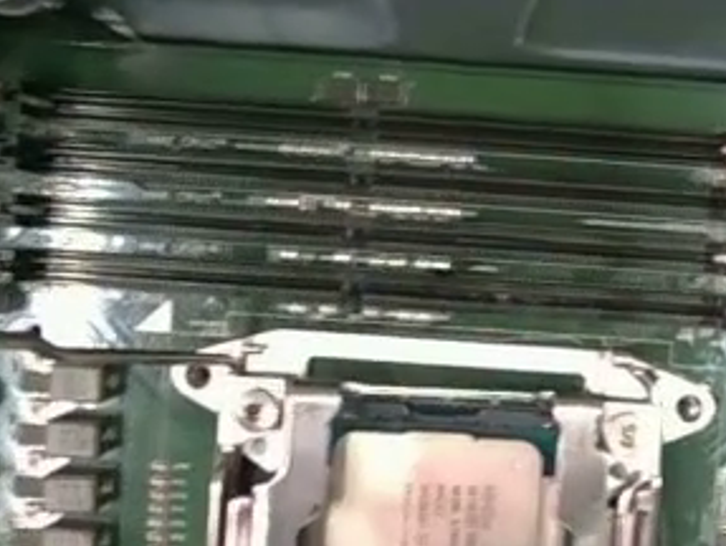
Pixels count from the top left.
<question>What depth would a depth sensor at the camera report for the cpu @ <436, 534> in cm?</question>
<answer>18.6cm</answer>
<question>I need to know: is point <92, 476> over 40cm from the camera?</question>
<answer>No</answer>
<question>What's the distance from my viewpoint to point <51, 370> in cm?</question>
<answer>19.4cm</answer>
<question>Could you work out the distance between the cpu @ <436, 534> and point <373, 79> in cm?</question>
<answer>8.7cm</answer>
<question>How far away does point <79, 127> sit from the point where this was shot in cm?</question>
<answer>19.6cm</answer>
<question>What's the z-distance of point <352, 408> from the camera in cm?</question>
<answer>19.1cm</answer>
<question>In this picture, how far from the camera is point <653, 142> in cm?</question>
<answer>18.6cm</answer>
<question>Determine the distance from point <51, 370> to point <79, 127>. Use cm.</question>
<answer>4.6cm</answer>
